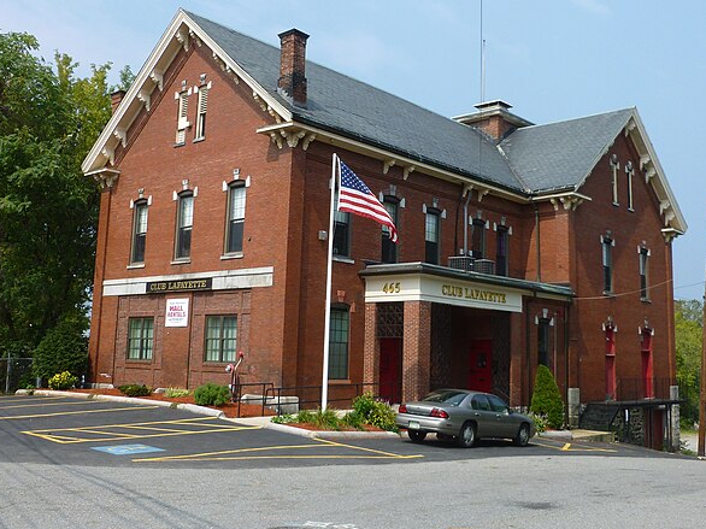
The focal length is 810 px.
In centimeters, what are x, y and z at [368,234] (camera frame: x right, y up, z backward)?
(52, 102, -2724)

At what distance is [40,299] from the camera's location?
1397 inches

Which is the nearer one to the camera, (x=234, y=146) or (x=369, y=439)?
(x=369, y=439)

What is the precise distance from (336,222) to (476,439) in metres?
8.69

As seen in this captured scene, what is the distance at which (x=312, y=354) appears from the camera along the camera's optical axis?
25064mm

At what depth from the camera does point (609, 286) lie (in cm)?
3592

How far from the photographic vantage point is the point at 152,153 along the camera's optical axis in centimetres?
3100

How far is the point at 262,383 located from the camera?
24.5 m

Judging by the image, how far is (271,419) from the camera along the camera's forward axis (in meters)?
22.0

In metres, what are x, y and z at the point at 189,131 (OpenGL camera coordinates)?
(-5.87, 4.79, -29.35)

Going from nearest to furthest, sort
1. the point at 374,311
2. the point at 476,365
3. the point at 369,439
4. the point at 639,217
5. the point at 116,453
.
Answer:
the point at 116,453, the point at 369,439, the point at 374,311, the point at 476,365, the point at 639,217

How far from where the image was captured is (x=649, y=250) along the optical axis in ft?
130

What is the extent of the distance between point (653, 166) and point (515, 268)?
36.9 ft

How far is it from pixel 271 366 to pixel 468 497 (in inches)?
501

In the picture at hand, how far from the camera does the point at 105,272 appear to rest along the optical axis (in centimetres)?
3222

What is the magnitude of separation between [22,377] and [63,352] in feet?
10.2

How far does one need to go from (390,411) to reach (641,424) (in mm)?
18605

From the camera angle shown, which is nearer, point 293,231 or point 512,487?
point 512,487

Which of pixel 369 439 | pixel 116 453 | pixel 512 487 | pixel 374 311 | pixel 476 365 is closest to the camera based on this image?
pixel 512 487

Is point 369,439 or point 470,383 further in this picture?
point 470,383

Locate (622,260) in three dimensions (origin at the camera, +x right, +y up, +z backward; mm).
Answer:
(12435, 161, -36855)

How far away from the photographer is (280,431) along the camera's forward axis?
20.8 metres

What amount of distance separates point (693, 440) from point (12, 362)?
46.4m
